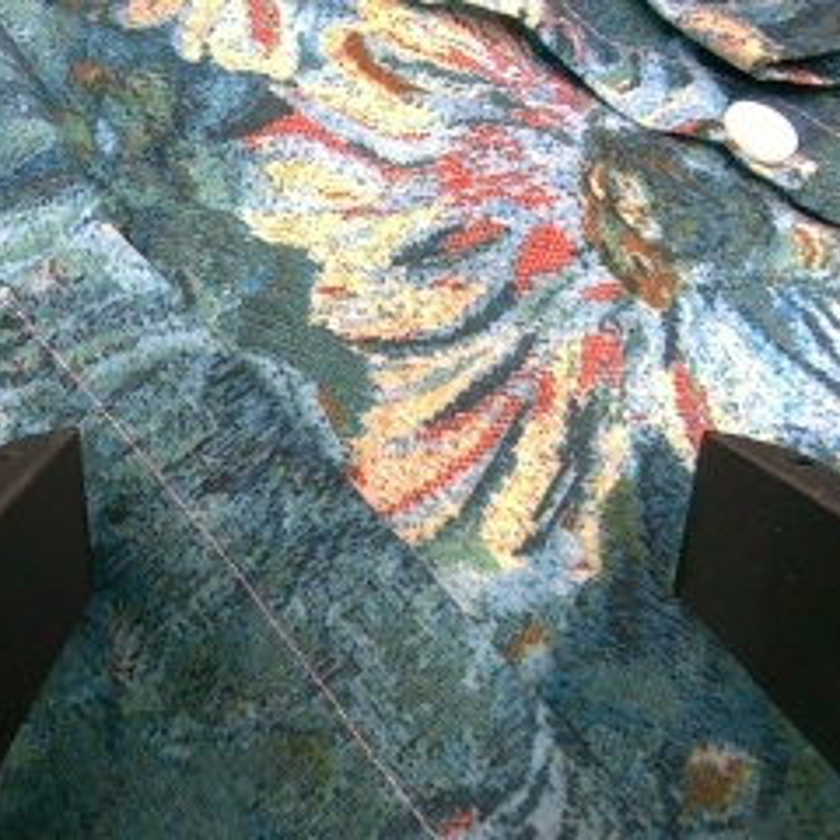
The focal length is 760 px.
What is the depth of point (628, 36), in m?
0.134
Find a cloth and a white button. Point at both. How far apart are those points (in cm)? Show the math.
Cloth: pixel (372, 250), depth ≈ 10.5 cm
White button: pixel (757, 131), depth ≈ 12.6 cm
Difference in the image plane ≈ 7.0 cm
Depth difference = 12.6 - 10.5 = 2.1 cm
Total distance = √(difference in the image plane² + depth difference²) = √(7.0² + 2.1²) = 7.3 cm
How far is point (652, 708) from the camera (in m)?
0.094
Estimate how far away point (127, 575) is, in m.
0.088
